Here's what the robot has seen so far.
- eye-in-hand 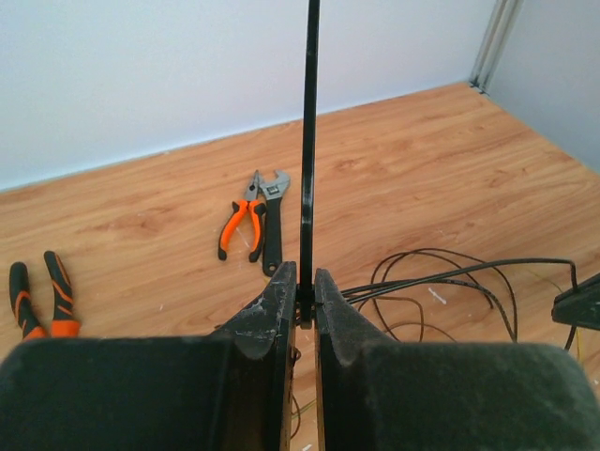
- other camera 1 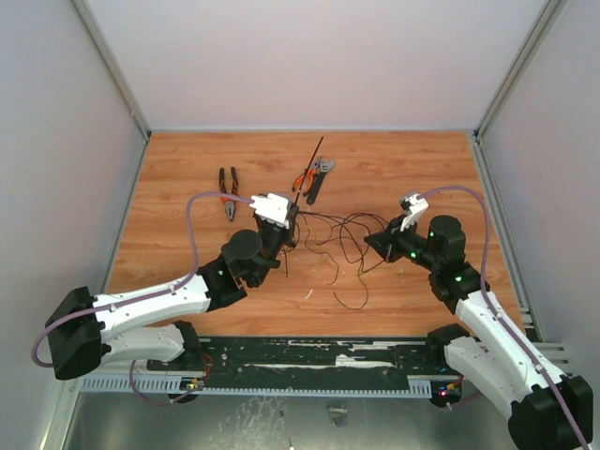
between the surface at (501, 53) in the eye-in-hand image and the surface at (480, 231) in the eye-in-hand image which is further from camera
the surface at (501, 53) in the eye-in-hand image
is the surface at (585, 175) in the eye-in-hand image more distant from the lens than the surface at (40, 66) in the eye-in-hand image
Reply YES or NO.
YES
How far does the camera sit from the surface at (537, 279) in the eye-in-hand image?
448 mm
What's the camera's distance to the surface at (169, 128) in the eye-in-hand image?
609 mm
